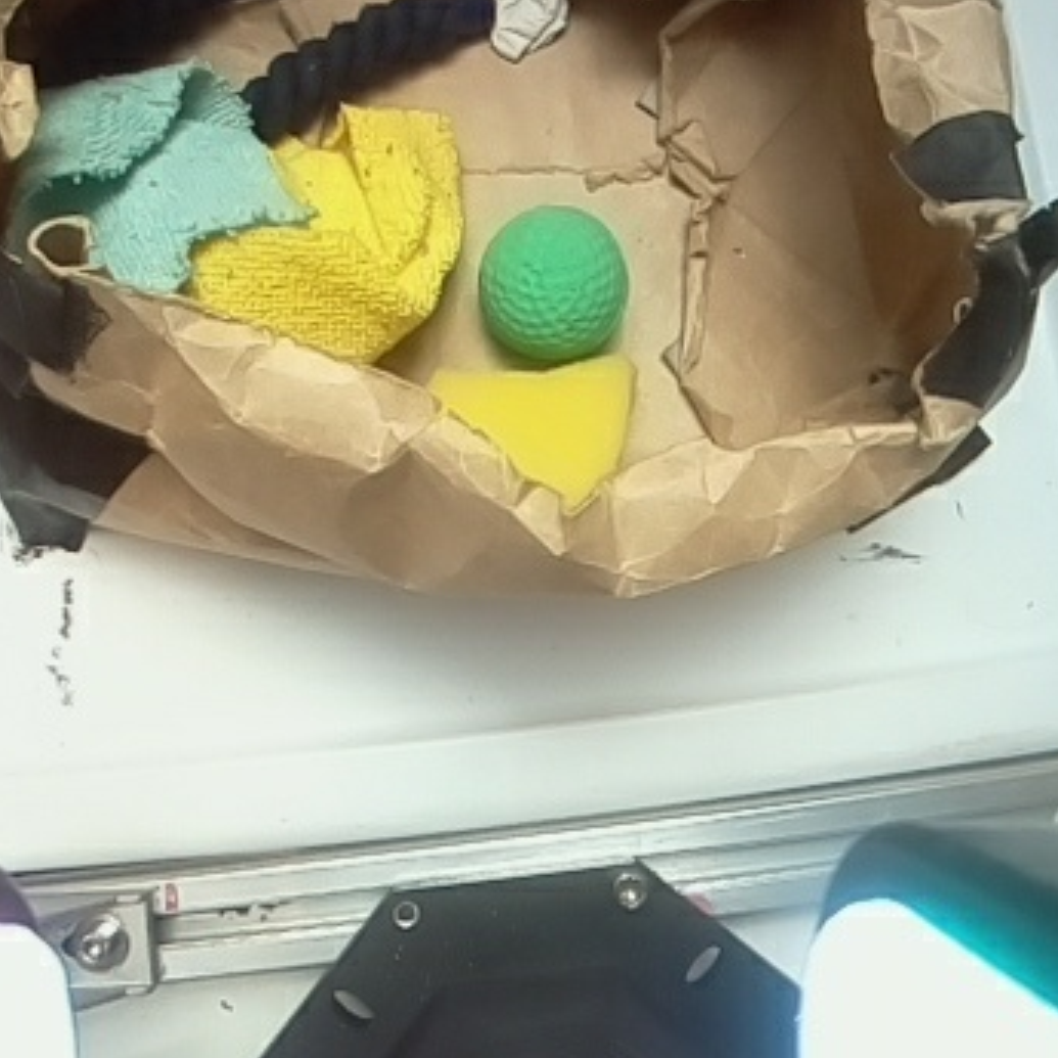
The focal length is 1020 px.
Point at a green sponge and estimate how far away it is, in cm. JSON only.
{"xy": [556, 286], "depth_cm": 26.0}
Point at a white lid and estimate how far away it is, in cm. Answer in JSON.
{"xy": [489, 703], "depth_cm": 27.8}
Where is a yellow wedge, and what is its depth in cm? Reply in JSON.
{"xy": [544, 424], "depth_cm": 26.0}
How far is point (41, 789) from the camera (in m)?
0.281
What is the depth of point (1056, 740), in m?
0.277
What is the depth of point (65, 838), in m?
0.280
